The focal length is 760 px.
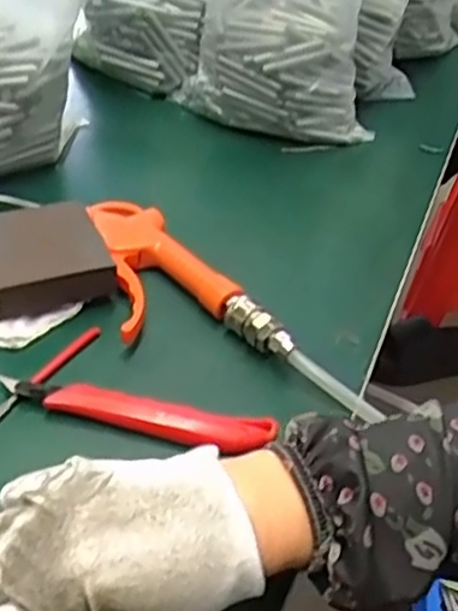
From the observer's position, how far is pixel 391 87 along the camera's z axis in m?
0.760

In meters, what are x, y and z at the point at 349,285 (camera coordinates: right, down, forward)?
(0.103, -0.016, 0.653)

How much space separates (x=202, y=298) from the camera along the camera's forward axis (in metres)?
0.478

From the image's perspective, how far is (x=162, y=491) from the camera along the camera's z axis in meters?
0.291

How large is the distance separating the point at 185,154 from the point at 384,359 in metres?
1.064

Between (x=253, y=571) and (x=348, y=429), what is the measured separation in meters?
0.072

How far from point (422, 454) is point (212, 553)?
0.098 meters

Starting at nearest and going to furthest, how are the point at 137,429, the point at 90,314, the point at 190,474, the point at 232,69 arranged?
the point at 190,474, the point at 137,429, the point at 90,314, the point at 232,69

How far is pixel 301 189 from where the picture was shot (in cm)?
64.8

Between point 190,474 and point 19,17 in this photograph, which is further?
point 19,17

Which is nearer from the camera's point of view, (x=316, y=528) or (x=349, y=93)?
(x=316, y=528)

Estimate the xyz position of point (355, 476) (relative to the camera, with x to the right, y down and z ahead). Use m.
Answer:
(0.050, 0.067, 0.294)

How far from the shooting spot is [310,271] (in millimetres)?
661

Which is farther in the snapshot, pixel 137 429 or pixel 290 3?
pixel 290 3

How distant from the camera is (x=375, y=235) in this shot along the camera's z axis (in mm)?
642

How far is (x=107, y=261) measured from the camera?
475mm

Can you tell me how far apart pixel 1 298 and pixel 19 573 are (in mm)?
213

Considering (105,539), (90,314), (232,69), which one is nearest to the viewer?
(105,539)

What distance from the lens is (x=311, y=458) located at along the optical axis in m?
0.306

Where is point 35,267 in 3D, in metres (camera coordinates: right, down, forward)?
(-0.114, -0.022, 0.452)

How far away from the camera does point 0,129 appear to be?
542 millimetres

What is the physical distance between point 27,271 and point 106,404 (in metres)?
0.099

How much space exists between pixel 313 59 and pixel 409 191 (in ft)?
0.446
